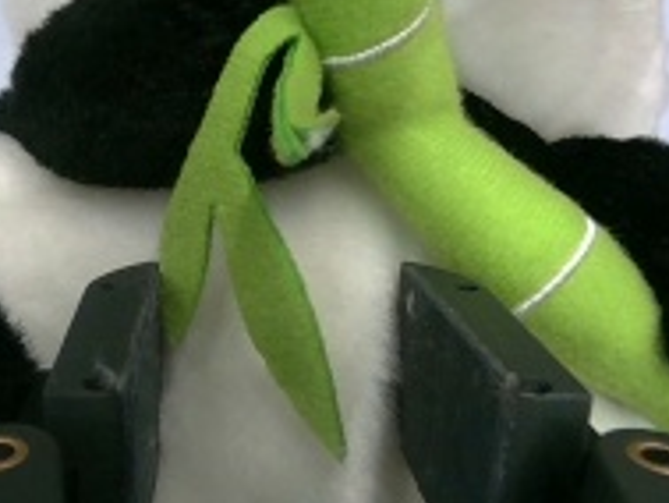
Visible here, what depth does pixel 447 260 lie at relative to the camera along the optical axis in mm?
101

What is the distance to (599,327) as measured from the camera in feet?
0.315

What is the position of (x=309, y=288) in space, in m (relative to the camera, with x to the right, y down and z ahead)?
(-0.003, 0.005, 0.099)

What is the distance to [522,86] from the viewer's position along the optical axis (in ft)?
0.458

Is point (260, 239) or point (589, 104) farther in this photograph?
point (589, 104)

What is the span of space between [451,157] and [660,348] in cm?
3.4

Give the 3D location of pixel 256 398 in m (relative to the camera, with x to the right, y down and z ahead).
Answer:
(-0.010, 0.019, 0.099)

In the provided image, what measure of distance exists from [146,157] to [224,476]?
0.048 meters

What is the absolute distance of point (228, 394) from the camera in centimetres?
9.9

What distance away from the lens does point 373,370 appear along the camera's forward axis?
0.099 metres

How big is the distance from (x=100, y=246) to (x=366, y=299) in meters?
0.044

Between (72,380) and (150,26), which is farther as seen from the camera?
(150,26)

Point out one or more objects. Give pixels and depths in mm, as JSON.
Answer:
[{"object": "green bamboo stalk", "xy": [454, 150], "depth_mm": 98}]

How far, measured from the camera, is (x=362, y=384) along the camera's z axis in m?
0.098

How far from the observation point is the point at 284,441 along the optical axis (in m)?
0.097

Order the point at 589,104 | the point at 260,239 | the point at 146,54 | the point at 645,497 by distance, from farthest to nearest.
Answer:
the point at 589,104 > the point at 146,54 > the point at 260,239 > the point at 645,497

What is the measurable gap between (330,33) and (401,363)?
5.0 cm

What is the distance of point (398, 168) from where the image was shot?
3.92 inches
